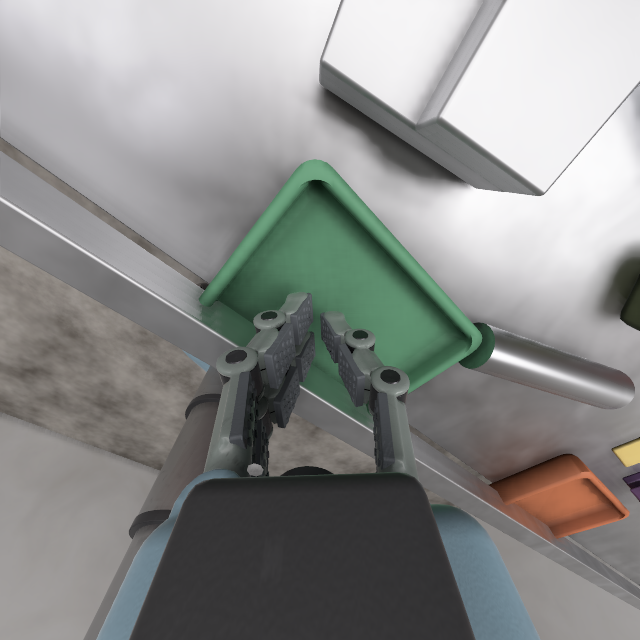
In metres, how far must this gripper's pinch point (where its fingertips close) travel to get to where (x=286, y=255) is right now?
0.05

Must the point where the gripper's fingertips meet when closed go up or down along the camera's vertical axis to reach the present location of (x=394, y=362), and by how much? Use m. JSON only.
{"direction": "down", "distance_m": 0.027}

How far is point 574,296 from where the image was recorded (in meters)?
0.18

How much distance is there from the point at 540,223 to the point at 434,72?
0.11 m

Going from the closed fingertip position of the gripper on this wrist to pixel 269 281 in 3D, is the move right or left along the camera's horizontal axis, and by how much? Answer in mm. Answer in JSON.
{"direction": "left", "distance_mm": 31}

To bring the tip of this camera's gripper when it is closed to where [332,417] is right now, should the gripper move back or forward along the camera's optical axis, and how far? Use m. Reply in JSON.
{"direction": "forward", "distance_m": 0.035}

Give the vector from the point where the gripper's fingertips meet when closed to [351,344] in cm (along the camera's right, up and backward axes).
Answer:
(1.7, -0.5, 2.6)

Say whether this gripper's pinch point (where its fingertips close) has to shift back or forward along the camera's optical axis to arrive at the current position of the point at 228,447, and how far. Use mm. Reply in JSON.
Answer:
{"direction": "back", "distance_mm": 80}

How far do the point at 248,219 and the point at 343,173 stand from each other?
0.06 meters

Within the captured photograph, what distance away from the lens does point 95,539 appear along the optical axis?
1399 millimetres

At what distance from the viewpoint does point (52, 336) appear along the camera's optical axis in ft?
3.91

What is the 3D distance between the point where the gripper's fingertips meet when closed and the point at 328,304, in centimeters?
3.0

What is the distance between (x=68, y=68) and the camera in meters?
0.11

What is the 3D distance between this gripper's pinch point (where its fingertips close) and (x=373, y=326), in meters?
0.05

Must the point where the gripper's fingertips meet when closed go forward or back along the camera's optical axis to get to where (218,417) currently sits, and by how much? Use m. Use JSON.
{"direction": "back", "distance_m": 0.069}

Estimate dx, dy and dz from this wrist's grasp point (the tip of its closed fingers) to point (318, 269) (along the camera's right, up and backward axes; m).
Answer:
(0.001, 0.038, -0.010)

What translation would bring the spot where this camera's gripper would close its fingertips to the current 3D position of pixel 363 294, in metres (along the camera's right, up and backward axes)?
(0.030, 0.024, -0.020)

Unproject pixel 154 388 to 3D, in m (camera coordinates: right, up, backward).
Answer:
(-0.914, -0.378, -1.381)

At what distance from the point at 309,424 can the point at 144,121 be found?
1.63m

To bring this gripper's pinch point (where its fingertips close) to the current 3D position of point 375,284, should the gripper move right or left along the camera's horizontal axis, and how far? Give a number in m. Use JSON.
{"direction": "right", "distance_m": 0.037}
